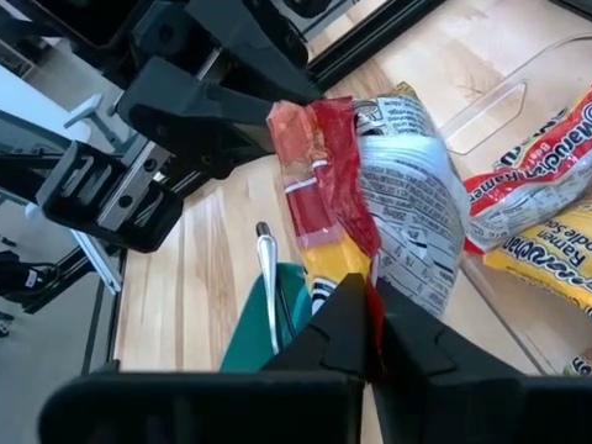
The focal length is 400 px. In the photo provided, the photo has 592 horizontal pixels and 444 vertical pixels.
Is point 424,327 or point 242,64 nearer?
point 424,327

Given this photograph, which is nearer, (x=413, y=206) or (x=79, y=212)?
(x=413, y=206)

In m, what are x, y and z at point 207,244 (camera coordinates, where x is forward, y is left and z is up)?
(0.596, 0.127, -0.033)

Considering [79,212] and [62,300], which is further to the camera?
[62,300]

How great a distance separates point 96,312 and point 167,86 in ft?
8.638

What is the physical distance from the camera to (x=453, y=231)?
0.126 meters

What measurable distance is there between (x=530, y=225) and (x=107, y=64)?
263mm

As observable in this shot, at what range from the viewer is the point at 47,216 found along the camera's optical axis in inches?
6.54

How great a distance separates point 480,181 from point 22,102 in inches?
162.87

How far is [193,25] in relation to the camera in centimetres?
17.2

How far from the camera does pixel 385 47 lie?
586 millimetres

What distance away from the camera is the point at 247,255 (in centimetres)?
52.8

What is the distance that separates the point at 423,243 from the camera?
0.122m

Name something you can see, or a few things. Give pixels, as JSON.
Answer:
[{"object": "clear container", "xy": [513, 105]}]

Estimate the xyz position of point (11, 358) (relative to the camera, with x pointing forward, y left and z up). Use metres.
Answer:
(2.809, 1.890, -0.912)

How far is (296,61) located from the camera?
194 millimetres

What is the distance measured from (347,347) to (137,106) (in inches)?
5.37

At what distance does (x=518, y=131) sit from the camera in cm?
37.1
